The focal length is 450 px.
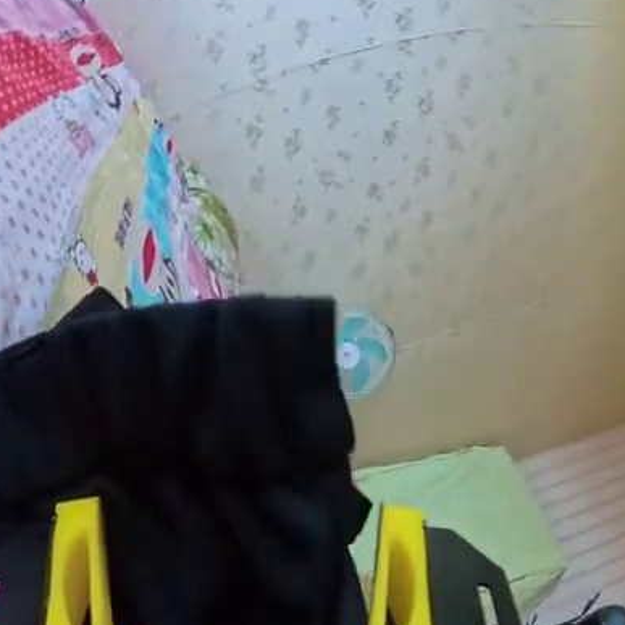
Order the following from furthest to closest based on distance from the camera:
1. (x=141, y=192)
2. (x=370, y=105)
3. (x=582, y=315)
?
1. (x=582, y=315)
2. (x=370, y=105)
3. (x=141, y=192)

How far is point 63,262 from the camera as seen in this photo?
0.361m

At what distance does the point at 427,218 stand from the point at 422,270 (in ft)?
0.736

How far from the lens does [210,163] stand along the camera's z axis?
1.603m

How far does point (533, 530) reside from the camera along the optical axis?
7.019ft

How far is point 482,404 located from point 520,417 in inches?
13.17

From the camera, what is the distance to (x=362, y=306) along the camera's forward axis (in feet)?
6.554

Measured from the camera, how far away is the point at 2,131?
34.4 centimetres

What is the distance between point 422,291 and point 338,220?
50.5 centimetres

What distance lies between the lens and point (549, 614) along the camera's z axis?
187.0 centimetres

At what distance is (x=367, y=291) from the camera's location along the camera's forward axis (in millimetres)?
1977

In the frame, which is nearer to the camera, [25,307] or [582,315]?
[25,307]

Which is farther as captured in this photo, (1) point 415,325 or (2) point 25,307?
(1) point 415,325

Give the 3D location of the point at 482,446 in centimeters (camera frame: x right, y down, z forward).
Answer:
(103.7, 73.2, 260.2)

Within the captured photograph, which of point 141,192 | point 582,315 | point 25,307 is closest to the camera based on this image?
point 25,307

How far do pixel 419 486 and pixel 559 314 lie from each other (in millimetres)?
1196

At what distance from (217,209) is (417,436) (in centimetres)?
164.9

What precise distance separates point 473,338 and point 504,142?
0.920 metres

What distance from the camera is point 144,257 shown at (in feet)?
2.167

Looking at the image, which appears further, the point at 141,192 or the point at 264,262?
the point at 264,262

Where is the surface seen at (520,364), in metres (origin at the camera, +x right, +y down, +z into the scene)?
(1.109, 0.202, 2.361)

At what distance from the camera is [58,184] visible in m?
0.429

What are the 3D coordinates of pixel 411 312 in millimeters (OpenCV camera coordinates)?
(434, -15, 2076)
